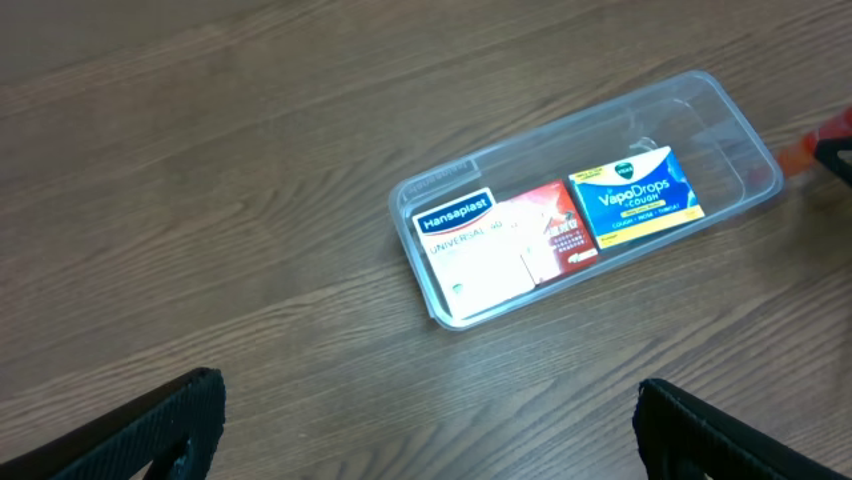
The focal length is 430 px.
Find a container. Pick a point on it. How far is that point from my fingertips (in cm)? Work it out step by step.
Where the fingertips would meet: pixel (423, 394), depth ≈ 9.5 cm
Container: pixel (679, 114), depth ≈ 43.3 cm
Ahead = object depth - fingertip depth = 43.3 - 9.5 = 33.8 cm
Right of the fingertips ≈ 25.5 cm
Down from the fingertips ≈ -16.2 cm
Total distance = √(ahead² + right² + down²) = √(33.8² + 25.5² + (-16.2)²) = 45.3 cm
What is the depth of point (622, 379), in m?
0.411
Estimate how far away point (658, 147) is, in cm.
47.8
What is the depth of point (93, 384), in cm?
41.5
